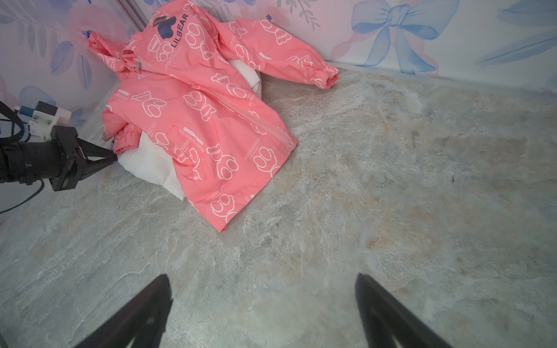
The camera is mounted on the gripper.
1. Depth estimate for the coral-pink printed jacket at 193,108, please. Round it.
34cm
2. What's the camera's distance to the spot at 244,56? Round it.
38cm
